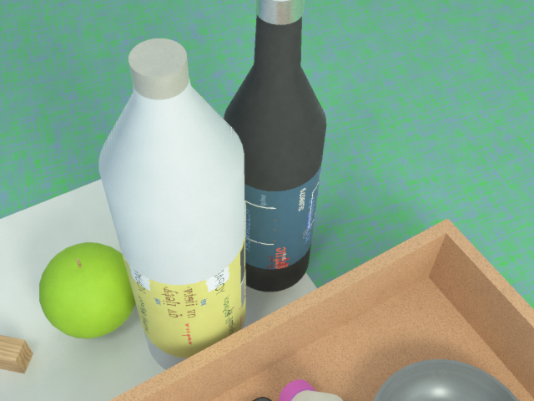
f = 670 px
Q1. Depth reading at the point at (274, 282)? Answer in a sentence.
A1. Along the camera's viewing axis, the point at (274, 282) is 60.5 centimetres out.

Q2. Range to the bottle seen at (177, 206)? Answer in a sentence.
A2. The picture puts the bottle seen at (177, 206) at a depth of 37.9 centimetres.

Q3. what is distance of the point at (298, 219) to the camera
Tell me briefly.
A3. The point at (298, 219) is at a depth of 53.7 centimetres.

